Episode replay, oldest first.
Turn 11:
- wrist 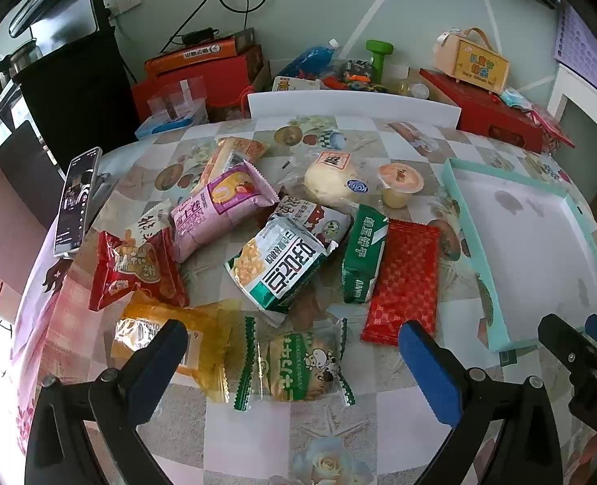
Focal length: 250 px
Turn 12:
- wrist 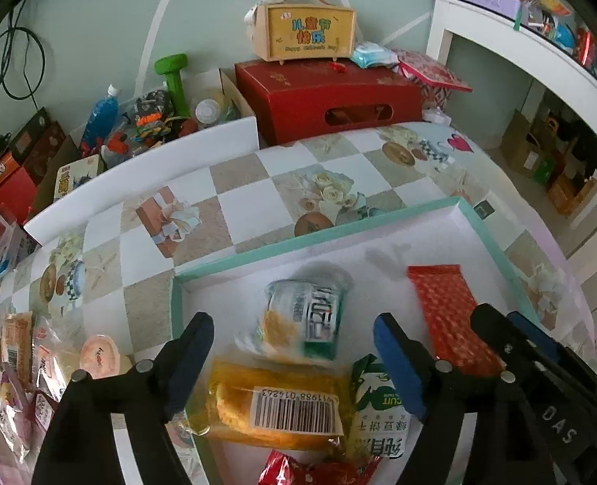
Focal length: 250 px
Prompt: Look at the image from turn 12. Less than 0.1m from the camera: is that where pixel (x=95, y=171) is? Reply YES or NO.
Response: NO

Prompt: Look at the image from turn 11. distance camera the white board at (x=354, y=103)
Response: 0.373m

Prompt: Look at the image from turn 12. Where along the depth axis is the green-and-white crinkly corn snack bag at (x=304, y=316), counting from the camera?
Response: 0.159m

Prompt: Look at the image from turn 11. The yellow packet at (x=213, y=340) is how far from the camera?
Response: 0.141m

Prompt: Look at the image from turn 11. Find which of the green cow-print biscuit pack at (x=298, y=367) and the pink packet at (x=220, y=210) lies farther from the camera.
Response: the pink packet

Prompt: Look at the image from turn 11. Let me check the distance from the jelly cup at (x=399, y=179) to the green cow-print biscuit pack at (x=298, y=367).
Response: 0.189m

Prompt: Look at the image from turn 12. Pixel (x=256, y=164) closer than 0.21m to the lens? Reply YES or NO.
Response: NO

